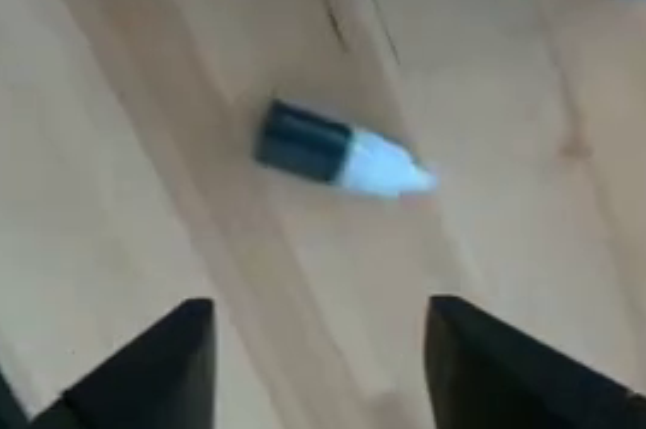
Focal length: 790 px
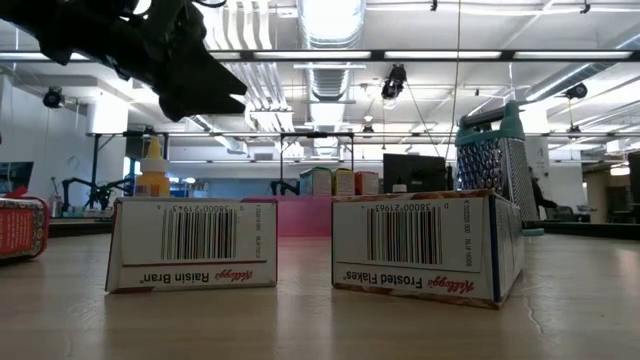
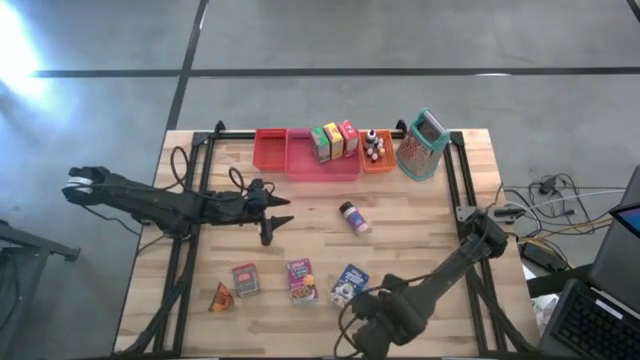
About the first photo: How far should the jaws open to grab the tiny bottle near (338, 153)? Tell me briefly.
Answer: The breadth of the tiny bottle near (338, 153) is about 17 mm.
